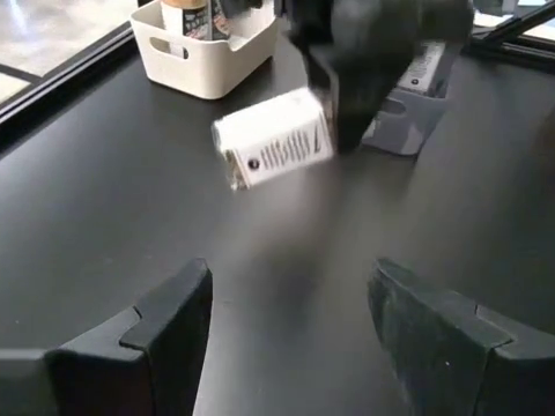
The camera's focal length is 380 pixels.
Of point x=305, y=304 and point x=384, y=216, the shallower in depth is point x=305, y=304.
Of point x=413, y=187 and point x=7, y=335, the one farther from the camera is point x=413, y=187.
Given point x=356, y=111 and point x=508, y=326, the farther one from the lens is point x=356, y=111.
